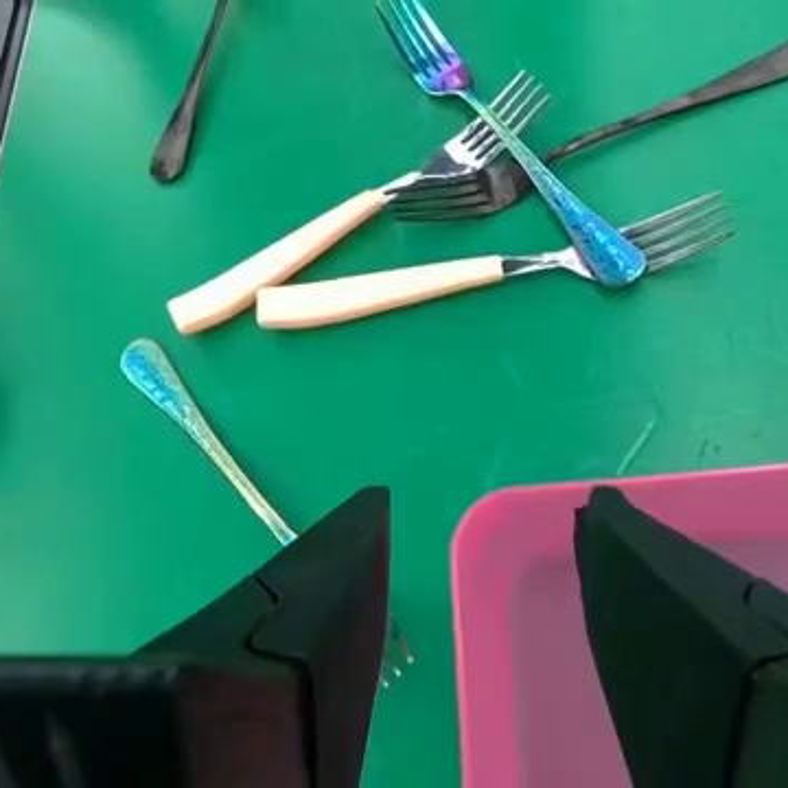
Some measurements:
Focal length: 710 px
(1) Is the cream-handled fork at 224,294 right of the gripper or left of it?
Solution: Left
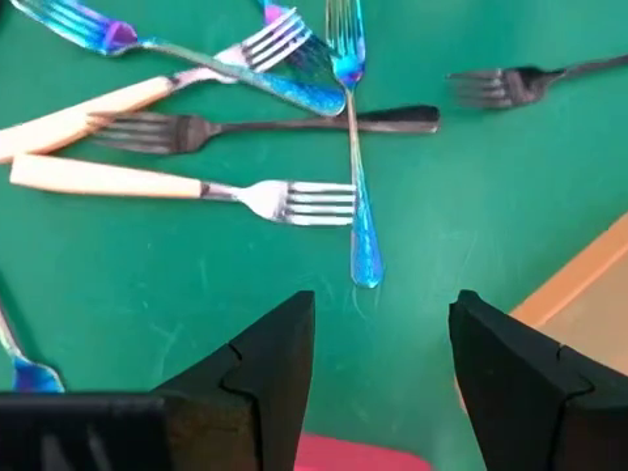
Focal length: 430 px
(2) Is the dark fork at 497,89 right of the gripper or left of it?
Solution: Right
